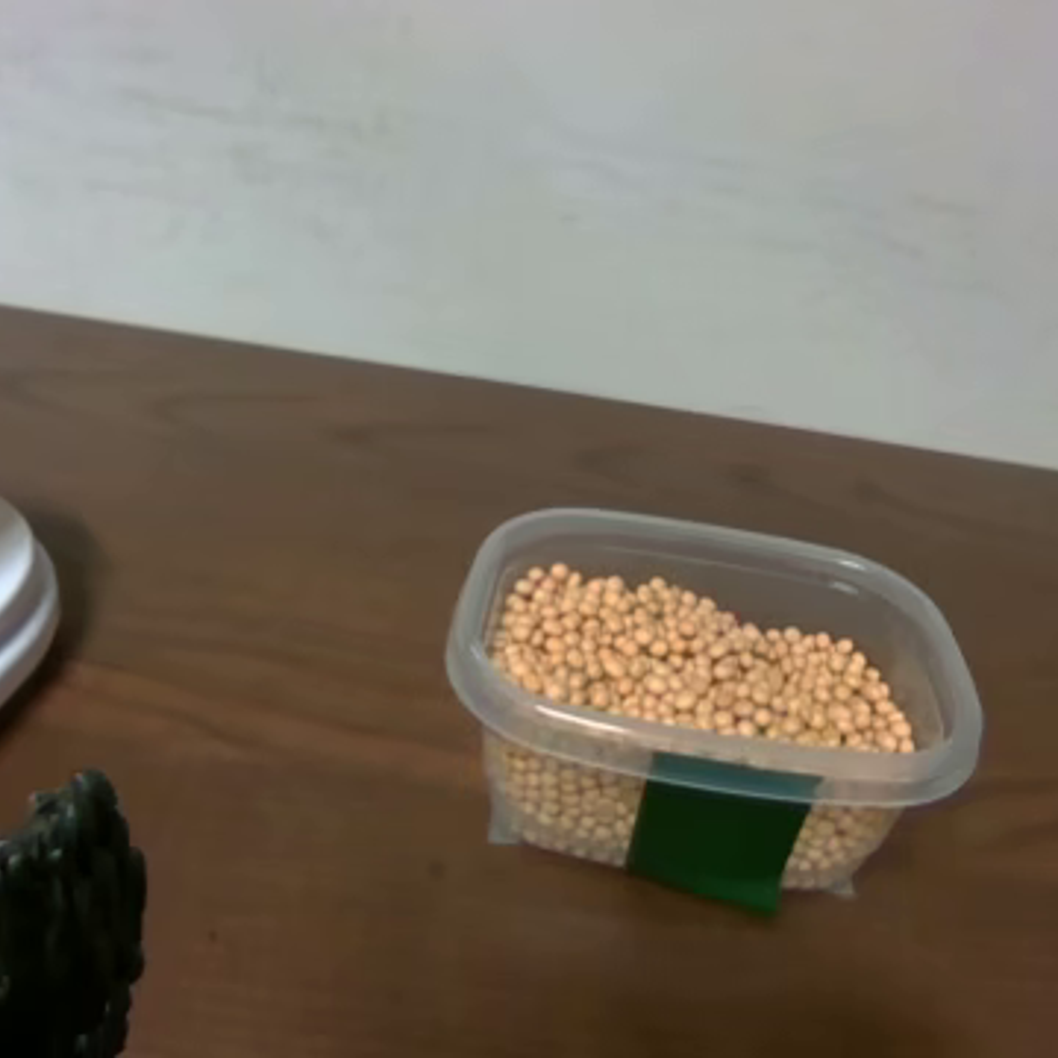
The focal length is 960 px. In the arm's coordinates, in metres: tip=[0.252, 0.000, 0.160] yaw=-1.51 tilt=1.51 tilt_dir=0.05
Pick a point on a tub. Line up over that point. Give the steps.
Tub: pixel (689, 695)
Where the gripper would land: below the image
Gap right in the image ≈ 0.043 m
Gap up in the image ≈ 0.168 m
Image right, in the arm's axes = (cos(yaw), sin(yaw)) = (cos(-1.51), sin(-1.51)) = (0.061, -0.998)
Image up, in the arm's axes = (-sin(yaw), cos(yaw)) = (0.998, 0.061)
Move = gap right × image right + gap up × image up = 0.043 × (0.061, -0.998) + 0.168 × (0.998, 0.061) = (0.170, -0.033) m
Target = tip + move = (0.252, 0.000) + (0.170, -0.033) = (0.422, -0.033) m
Length of the move = √(0.170² + (-0.033)²) = 0.173 m
Lined up to begin with (within 0.02 m)? 0.173 ≥ 0.02, so no
